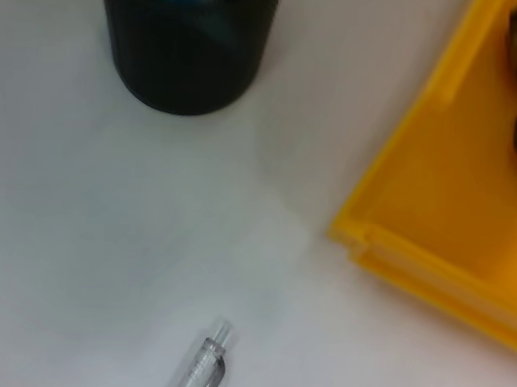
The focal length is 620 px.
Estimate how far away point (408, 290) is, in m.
0.274
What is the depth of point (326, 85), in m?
0.332
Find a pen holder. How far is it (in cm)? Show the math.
Pixel: (187, 59)
Edges: (110, 38), (267, 38)
Span in the image = 267 - 110 = 157 px
Real span ≈ 7.1 cm
Depth = focal length · real span / span in the image = 620 · 7.1 / 157 = 28.0 cm
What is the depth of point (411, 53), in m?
0.339
